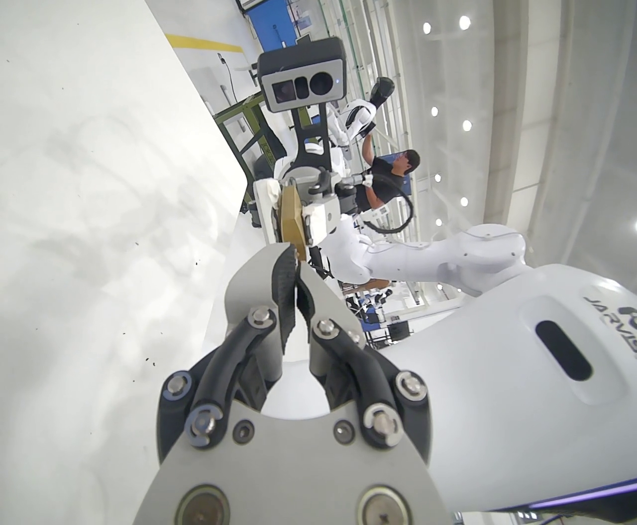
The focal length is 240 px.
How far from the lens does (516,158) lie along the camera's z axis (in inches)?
152.16

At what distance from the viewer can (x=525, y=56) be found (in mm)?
3027

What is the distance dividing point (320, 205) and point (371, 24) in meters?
6.402

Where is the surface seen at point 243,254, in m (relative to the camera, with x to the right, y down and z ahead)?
(-0.458, -0.087, 1.872)

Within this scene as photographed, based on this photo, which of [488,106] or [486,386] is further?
[488,106]

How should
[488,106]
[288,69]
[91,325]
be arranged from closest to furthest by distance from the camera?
1. [288,69]
2. [91,325]
3. [488,106]

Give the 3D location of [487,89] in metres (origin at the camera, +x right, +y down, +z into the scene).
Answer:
(3.246, -3.062, 3.838)

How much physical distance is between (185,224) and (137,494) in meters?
0.311

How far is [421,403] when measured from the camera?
6.6 cm

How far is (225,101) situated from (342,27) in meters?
4.010

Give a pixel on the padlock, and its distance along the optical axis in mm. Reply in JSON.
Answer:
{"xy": [289, 220], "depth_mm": 126}

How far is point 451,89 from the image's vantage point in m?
4.223

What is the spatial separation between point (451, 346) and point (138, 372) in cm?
36.0

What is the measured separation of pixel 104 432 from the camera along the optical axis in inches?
6.91

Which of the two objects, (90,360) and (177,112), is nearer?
(90,360)

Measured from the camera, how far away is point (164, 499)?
0.045m

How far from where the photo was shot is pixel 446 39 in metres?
3.775

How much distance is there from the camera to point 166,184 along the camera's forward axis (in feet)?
1.108
